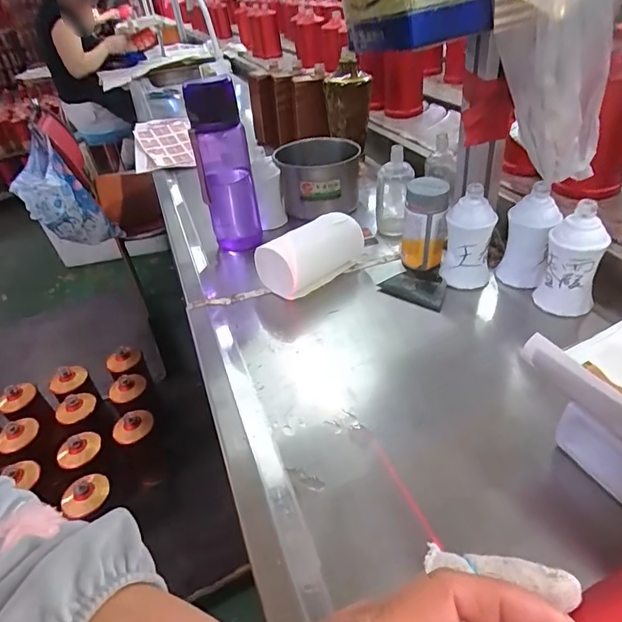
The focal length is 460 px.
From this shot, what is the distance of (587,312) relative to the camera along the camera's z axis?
1.653 feet

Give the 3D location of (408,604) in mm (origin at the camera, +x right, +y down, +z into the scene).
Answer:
(36, 109, 171)

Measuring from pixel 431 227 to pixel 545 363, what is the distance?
29.3 centimetres

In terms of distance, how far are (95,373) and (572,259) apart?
1480 millimetres

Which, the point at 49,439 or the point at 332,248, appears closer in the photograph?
the point at 332,248

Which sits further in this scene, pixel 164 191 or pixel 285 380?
pixel 164 191

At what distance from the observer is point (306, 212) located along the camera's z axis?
2.434 feet

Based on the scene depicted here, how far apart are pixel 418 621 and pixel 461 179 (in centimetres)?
52.7

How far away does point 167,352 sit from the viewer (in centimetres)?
164.6

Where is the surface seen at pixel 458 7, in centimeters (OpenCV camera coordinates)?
(13.0, -26.7, 40.5)

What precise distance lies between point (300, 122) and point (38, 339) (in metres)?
1.394

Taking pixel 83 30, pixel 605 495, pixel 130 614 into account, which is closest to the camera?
pixel 130 614

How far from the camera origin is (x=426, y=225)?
56.1 centimetres

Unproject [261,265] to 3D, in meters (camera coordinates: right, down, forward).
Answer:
(-0.063, -0.058, 0.579)

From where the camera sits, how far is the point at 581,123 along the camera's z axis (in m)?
0.415

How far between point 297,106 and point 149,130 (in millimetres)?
356

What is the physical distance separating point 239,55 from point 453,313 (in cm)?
193.4

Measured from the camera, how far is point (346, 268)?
617mm

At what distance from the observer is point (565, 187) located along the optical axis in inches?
25.55

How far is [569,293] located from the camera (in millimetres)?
497

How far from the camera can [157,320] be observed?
65.88 inches

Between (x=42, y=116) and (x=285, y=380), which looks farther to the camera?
(x=42, y=116)

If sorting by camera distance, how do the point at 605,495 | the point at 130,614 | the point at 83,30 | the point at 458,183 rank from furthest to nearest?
the point at 83,30
the point at 458,183
the point at 605,495
the point at 130,614
